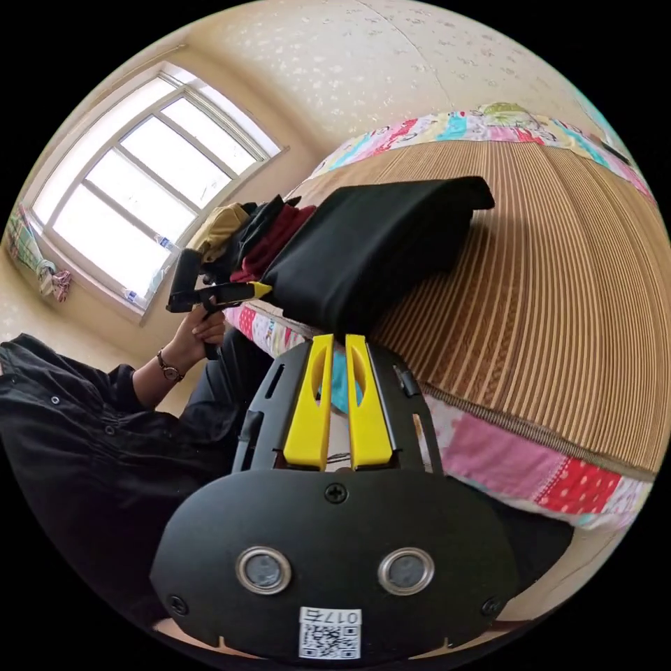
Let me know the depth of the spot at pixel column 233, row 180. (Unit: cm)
The camera is 129.4 centimeters from the spot at pixel column 233, row 180.
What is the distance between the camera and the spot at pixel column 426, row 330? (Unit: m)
It's 0.218 meters away.
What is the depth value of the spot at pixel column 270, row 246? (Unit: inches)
Approximately 21.8 inches.
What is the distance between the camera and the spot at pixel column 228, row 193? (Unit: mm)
It's about 1234 millimeters away.
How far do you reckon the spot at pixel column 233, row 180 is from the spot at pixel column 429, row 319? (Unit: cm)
Around 211.2 centimeters.
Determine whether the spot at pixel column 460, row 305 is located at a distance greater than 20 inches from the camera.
no
